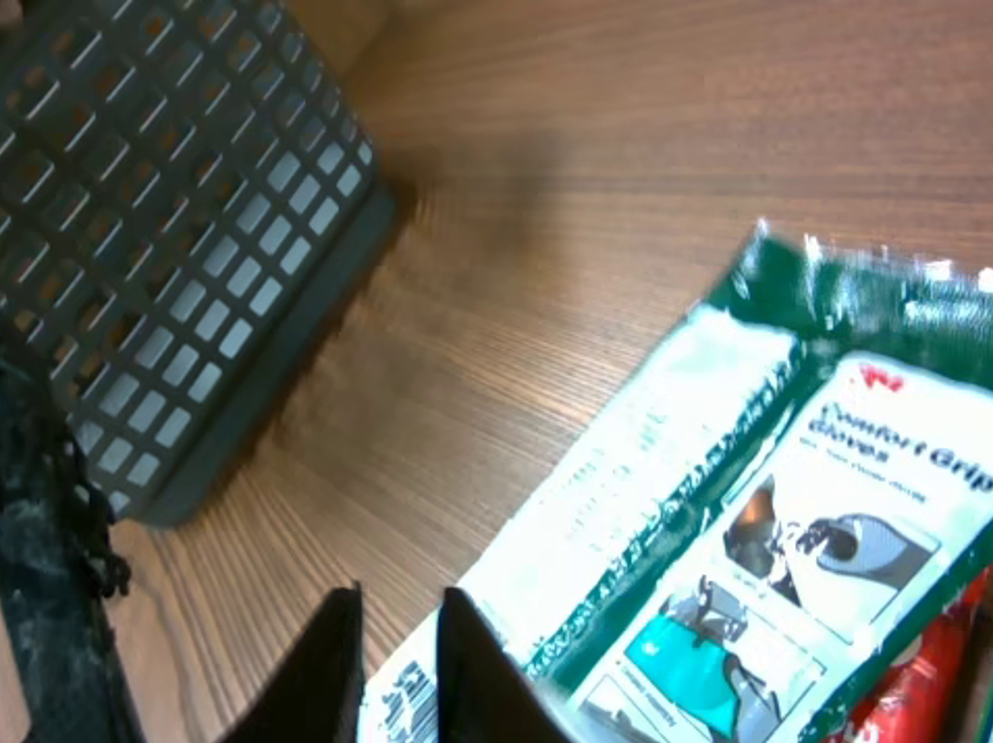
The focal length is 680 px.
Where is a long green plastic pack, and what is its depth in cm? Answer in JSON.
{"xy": [817, 463], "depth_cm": 22.0}
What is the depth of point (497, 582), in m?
0.275
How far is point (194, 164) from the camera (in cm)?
41.5
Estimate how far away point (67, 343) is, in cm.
39.2
